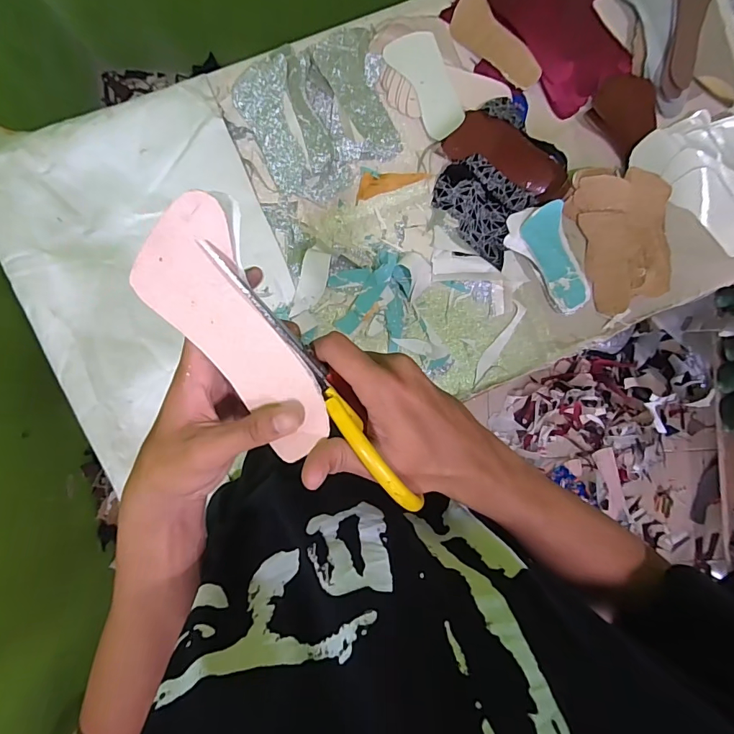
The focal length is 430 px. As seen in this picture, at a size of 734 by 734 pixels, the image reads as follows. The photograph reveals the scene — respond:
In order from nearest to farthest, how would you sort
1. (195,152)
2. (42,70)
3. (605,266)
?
1. (195,152)
2. (605,266)
3. (42,70)

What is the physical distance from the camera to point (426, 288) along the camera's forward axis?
2.206 feet

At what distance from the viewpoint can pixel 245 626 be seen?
0.26m

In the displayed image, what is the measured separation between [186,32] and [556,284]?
4.093 feet

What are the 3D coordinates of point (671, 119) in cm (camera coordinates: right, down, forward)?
(49.1, -39.9, 69.3)

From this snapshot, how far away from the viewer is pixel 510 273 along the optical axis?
69.4 centimetres

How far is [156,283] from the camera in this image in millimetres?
250

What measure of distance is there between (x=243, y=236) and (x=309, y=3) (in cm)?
86.5

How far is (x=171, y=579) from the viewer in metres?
0.30

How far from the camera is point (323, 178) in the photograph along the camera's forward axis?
635 millimetres

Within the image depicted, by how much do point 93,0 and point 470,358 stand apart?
1.32 metres

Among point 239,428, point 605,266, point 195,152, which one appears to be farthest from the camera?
point 605,266

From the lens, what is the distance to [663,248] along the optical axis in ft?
2.21

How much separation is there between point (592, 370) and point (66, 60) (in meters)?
1.86

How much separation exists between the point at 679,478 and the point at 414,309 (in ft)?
4.83

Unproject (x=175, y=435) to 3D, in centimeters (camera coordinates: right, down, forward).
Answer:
(-11.6, 4.2, 26.1)

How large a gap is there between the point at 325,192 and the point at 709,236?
0.63m

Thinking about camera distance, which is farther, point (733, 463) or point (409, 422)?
point (733, 463)

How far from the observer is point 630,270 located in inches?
26.87

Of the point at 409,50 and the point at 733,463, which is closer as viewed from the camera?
the point at 409,50

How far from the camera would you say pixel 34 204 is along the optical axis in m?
0.60

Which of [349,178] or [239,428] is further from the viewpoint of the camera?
[349,178]

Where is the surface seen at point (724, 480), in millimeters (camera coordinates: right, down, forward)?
(1121, 355, 1348)
